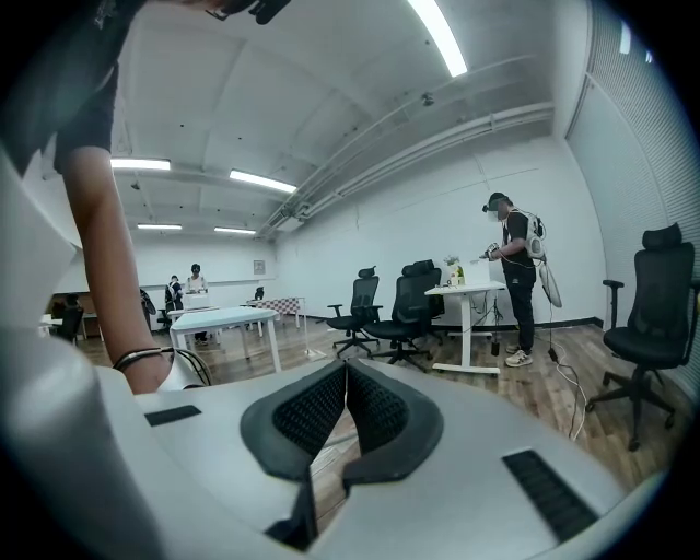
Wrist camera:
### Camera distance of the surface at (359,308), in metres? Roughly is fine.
1.9 metres

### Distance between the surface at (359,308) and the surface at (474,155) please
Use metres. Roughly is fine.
2.8 metres

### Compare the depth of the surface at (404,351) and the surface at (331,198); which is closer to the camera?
The surface at (404,351)

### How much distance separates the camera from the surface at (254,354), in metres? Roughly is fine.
2.1 metres

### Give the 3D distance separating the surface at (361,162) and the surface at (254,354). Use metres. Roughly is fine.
4.0 metres

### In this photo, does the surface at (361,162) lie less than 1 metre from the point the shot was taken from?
No

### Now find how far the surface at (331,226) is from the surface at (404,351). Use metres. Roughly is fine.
3.2 metres

